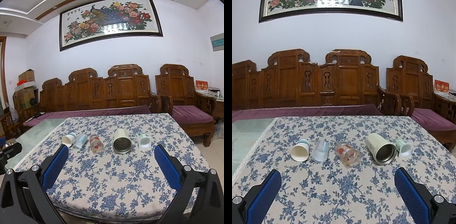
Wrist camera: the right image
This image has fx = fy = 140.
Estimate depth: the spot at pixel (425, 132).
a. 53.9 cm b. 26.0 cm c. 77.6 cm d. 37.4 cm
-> c. 77.6 cm
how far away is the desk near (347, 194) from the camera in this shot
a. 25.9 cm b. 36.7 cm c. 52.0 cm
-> b. 36.7 cm
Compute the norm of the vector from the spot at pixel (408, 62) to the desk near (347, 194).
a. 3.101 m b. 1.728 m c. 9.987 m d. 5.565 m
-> b. 1.728 m
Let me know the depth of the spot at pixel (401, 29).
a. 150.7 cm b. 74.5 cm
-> a. 150.7 cm
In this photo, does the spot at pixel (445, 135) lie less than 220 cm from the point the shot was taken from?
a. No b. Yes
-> b. Yes
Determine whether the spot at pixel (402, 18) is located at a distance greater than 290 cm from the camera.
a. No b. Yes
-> a. No
